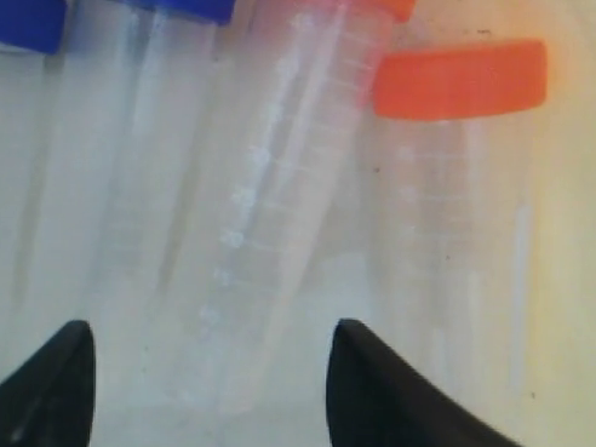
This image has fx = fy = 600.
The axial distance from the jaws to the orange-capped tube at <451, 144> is 32 mm.
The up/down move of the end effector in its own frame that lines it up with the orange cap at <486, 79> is 54 mm up.
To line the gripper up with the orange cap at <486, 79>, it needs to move 54 mm right.
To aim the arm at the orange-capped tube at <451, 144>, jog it 55 mm right and 37 mm up.
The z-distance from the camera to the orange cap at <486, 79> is 118 mm.
